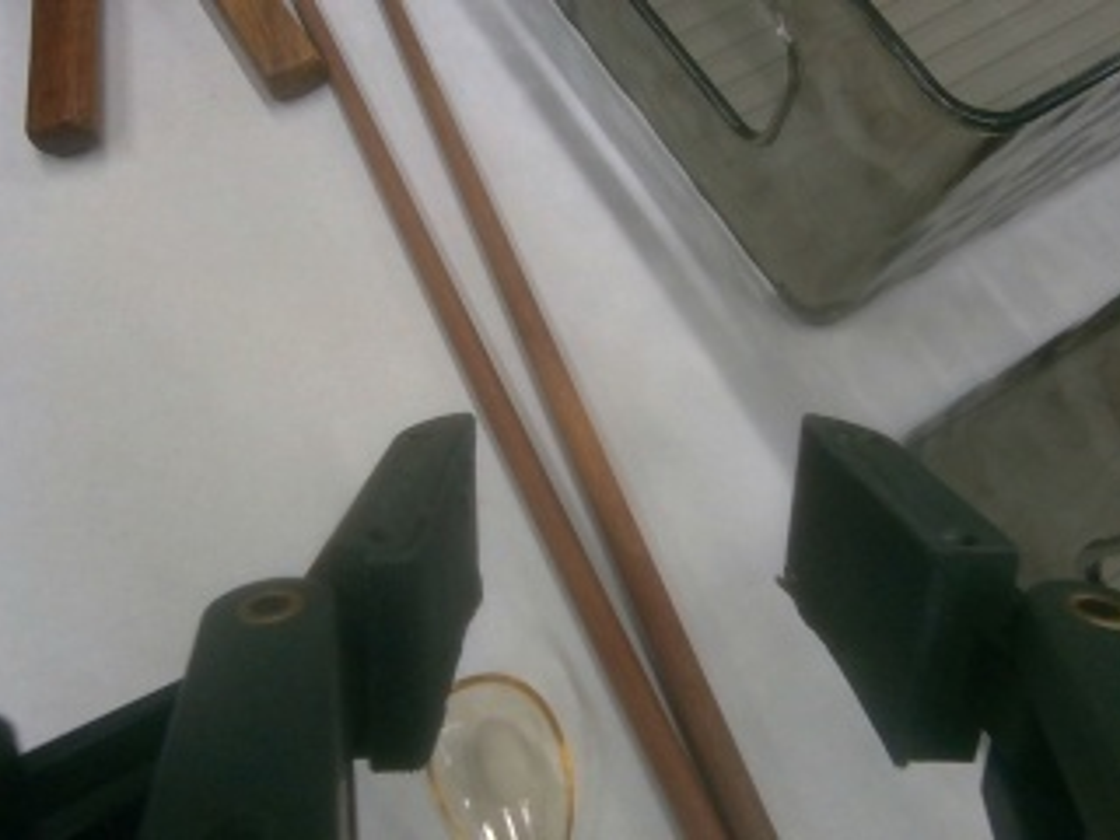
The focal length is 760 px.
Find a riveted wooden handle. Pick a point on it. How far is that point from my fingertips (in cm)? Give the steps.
Where the fingertips would meet: pixel (626, 464), depth ≈ 11.2 cm
Riveted wooden handle: pixel (64, 85), depth ≈ 18.6 cm
Forward = object depth - fingertip depth = 18.6 - 11.2 = 7.4 cm
Right of the fingertips ≈ -13.3 cm
Down from the fingertips ≈ -8.9 cm
Straight-line distance = √(forward² + right² + down²) = √(7.4² + (-13.3)² + (-8.9)²) = 17.6 cm
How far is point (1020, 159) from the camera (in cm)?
13.9
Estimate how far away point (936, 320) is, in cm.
18.9
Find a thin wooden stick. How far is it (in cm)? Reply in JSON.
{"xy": [631, 684], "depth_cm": 15.8}
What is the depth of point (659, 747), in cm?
15.4
